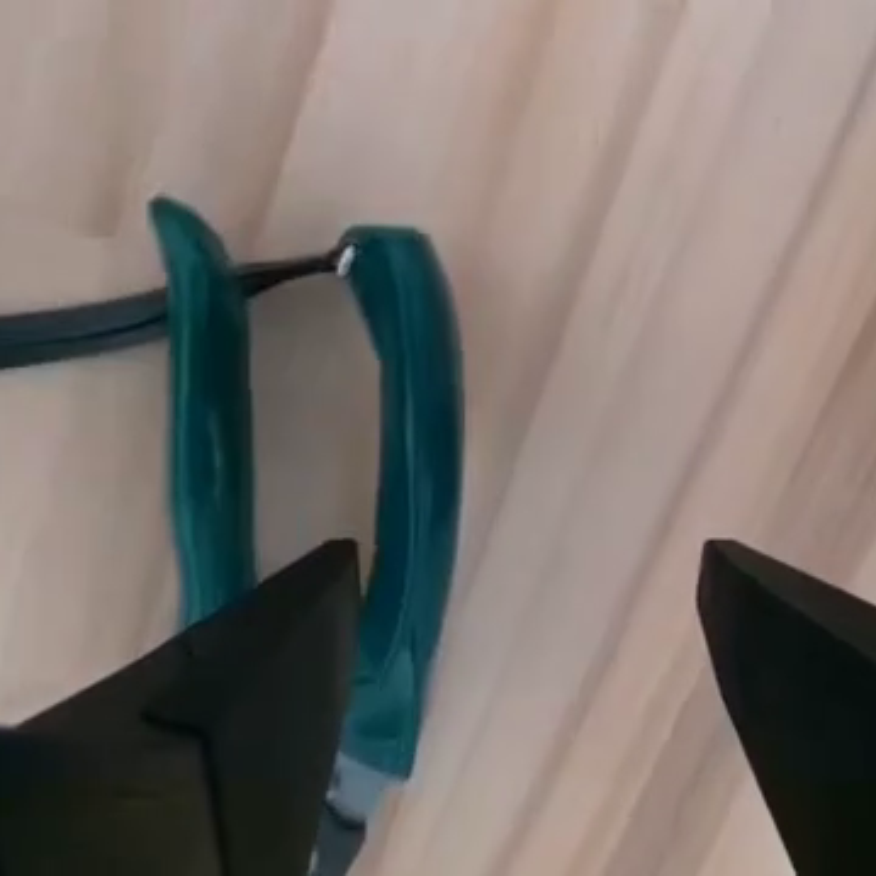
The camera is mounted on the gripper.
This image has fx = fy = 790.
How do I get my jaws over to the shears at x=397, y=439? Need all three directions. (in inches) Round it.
Approximately 1 in left, 1 in up and 1 in forward.
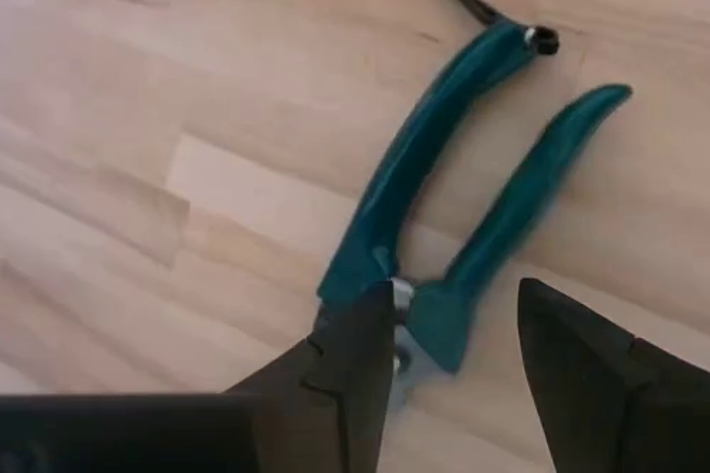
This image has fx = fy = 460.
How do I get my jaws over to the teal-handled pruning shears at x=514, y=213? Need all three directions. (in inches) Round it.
Approximately 1 in right, 1 in up and 1 in forward.
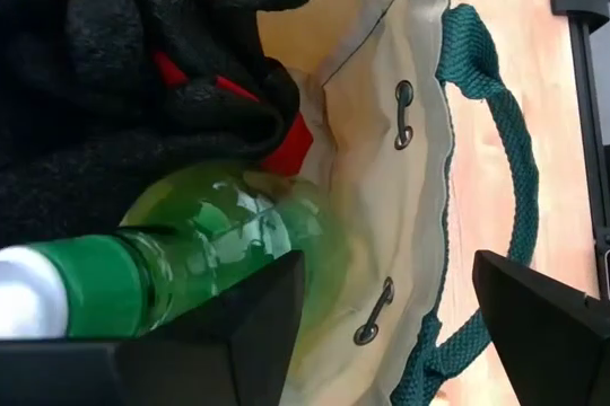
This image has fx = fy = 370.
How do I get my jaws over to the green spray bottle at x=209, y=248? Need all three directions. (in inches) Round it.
Approximately 2 in left, 0 in up and 0 in forward.
